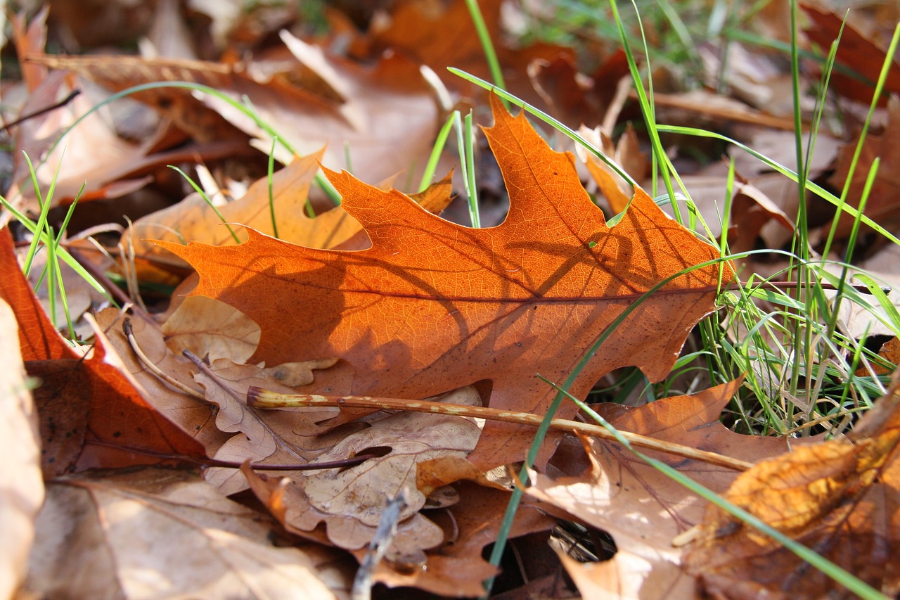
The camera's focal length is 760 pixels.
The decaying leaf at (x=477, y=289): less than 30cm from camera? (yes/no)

yes

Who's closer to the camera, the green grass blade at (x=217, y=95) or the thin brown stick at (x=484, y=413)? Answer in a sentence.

From the camera's viewpoint, the closer of the green grass blade at (x=217, y=95) and the thin brown stick at (x=484, y=413) is the thin brown stick.

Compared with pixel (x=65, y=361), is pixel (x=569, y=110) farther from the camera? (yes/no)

yes

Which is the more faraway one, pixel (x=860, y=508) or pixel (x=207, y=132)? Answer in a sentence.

When pixel (x=860, y=508) and pixel (x=207, y=132) are compared by camera distance, the farther is pixel (x=207, y=132).

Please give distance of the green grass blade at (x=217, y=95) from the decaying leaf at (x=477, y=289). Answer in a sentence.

The distance of the green grass blade at (x=217, y=95) from the decaying leaf at (x=477, y=289) is about 9.6cm.

